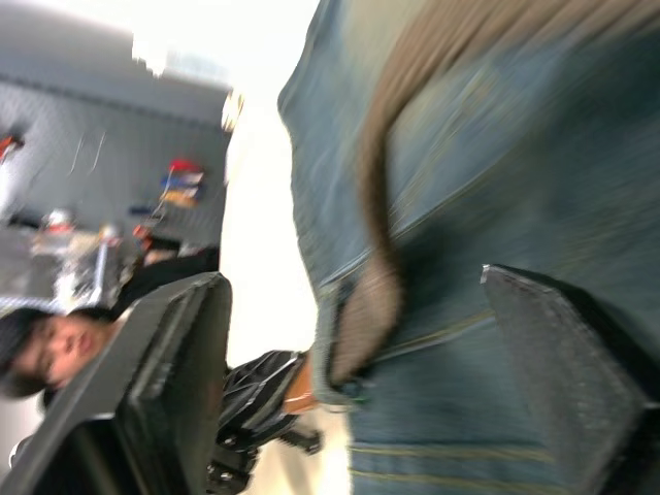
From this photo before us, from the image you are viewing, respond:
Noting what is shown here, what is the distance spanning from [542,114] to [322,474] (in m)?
0.219

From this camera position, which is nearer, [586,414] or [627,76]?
[586,414]

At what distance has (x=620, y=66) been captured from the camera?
0.285 ft

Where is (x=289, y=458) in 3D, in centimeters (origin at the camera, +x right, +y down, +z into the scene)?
(-2.8, 15.6, 28.5)

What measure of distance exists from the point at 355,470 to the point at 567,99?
0.175 metres

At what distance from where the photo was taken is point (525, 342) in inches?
3.37

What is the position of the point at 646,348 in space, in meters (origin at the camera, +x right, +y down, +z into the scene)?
(0.050, 0.017, 0.062)

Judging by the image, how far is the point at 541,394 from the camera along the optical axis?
0.260 feet

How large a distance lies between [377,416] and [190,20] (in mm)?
579

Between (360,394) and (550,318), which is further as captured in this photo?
(360,394)

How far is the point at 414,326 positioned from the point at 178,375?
0.351ft

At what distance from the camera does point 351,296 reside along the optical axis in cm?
18.4

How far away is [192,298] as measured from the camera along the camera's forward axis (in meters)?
0.080

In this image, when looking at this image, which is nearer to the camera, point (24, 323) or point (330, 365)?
point (330, 365)

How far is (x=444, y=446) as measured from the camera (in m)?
0.139

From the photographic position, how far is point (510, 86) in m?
0.109

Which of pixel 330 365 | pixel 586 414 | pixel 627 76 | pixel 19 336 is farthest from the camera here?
pixel 19 336

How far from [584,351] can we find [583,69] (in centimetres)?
6.7

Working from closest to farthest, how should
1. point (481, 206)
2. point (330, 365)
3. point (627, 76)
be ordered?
point (627, 76) < point (481, 206) < point (330, 365)

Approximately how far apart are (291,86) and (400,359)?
1.072 ft

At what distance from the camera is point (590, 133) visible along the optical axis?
0.097 meters

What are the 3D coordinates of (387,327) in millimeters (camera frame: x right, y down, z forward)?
(23, 34, 159)

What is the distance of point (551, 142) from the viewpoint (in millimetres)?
104
